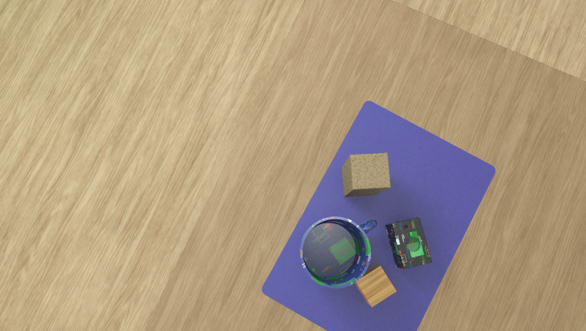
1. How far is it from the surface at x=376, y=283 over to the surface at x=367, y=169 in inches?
about 6.6 in
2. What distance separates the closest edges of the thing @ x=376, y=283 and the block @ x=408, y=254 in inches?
about 0.9 in
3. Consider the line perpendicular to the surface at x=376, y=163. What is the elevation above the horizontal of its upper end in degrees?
about 90°
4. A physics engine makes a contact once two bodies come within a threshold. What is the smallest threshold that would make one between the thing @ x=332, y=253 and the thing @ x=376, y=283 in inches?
about 0.4 in
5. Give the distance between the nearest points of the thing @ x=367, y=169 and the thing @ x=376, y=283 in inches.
about 4.1 in
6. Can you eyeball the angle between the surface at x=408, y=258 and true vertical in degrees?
about 90°
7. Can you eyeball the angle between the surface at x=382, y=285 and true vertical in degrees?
about 90°
